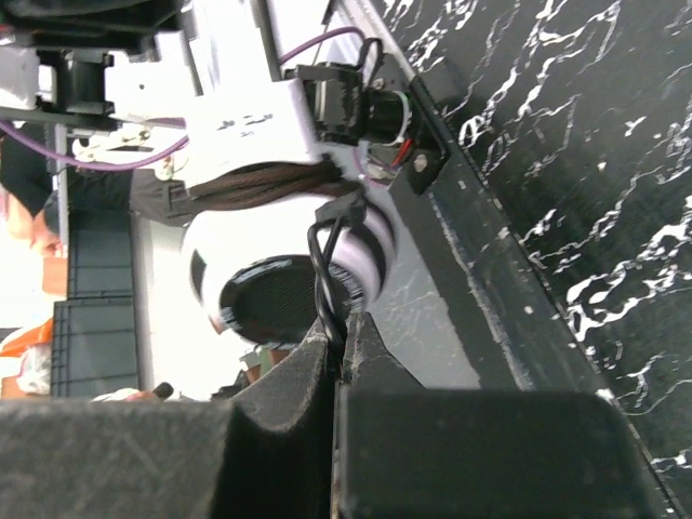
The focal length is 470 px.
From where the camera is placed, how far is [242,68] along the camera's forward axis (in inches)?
7.12

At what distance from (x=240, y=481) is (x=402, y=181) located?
0.563 metres

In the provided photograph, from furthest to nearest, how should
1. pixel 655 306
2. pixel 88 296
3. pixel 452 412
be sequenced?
pixel 88 296
pixel 655 306
pixel 452 412

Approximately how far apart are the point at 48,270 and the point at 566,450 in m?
2.651

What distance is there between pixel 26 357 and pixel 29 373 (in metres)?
0.080

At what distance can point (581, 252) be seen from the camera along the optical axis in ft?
1.182

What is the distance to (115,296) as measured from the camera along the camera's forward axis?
2.307m

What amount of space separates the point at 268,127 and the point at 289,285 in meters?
0.070

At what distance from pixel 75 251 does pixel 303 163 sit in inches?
100.10

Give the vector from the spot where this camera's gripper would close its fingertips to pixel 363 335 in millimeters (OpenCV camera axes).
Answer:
(4, 0, -34)

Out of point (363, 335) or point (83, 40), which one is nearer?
point (363, 335)

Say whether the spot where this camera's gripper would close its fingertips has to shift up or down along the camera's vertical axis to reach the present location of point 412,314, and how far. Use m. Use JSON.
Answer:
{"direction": "down", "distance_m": 0.047}

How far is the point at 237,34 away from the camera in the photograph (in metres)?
0.181

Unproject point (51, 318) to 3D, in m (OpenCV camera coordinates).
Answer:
(-1.318, 0.264, 2.155)

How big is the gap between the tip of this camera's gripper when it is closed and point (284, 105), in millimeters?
88

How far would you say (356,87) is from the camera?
1.609 ft

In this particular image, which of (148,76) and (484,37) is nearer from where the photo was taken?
(484,37)

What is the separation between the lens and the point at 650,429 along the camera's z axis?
0.311 metres

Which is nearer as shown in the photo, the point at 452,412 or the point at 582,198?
the point at 452,412

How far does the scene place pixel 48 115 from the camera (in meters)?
0.478

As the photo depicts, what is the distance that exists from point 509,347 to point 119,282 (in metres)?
2.306

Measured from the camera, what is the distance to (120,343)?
7.190 feet

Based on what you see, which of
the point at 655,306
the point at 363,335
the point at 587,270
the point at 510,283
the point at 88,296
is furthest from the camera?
the point at 88,296

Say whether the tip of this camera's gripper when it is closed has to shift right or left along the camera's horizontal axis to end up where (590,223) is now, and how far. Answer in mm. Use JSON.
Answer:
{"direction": "right", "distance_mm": 190}

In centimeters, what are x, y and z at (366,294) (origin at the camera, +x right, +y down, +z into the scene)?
(1.1, 1.8, 23.9)

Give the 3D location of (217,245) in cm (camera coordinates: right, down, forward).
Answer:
(-5.4, -0.6, 20.2)

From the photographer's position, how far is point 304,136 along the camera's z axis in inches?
7.50
